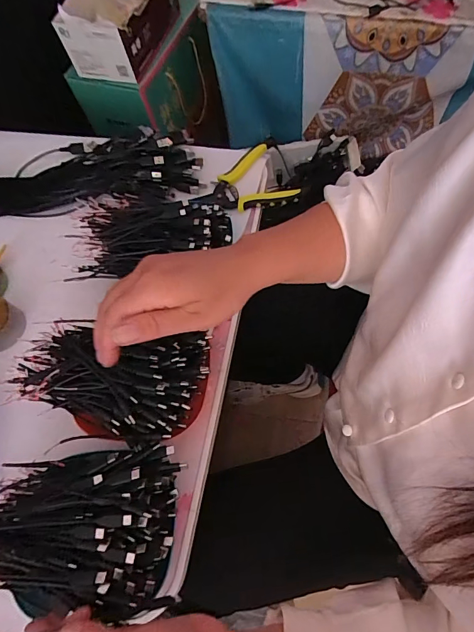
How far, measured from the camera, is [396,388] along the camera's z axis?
0.277 m

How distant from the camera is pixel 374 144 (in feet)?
2.892

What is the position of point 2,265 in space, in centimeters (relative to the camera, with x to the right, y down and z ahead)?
(-29.4, -6.2, 54.9)

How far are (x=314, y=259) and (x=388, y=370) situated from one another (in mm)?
119

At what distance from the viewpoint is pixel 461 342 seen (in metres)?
0.228

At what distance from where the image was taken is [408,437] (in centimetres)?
26.3

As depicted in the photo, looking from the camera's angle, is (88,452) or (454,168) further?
(88,452)

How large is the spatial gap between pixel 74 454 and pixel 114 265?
20.8 cm

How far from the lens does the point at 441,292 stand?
235 mm

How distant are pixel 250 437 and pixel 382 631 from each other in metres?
0.649

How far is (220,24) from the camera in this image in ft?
2.453

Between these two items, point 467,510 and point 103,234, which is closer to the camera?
point 467,510

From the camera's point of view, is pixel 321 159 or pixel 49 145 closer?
pixel 49 145

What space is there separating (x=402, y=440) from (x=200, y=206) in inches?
13.32

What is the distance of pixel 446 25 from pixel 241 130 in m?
0.450

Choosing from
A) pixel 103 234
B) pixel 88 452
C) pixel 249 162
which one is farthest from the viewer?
pixel 249 162

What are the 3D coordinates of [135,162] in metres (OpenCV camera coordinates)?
(-0.131, -0.210, 0.559)

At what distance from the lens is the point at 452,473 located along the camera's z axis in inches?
8.90

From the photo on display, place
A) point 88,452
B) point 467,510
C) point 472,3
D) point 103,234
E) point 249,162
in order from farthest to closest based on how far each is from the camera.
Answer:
point 472,3, point 249,162, point 103,234, point 88,452, point 467,510

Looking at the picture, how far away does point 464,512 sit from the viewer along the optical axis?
21.5 cm

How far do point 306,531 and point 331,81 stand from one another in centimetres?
82.5

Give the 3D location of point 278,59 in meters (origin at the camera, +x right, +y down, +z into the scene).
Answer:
(0.093, -0.509, 0.767)

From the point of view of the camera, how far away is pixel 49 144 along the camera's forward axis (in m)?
0.649
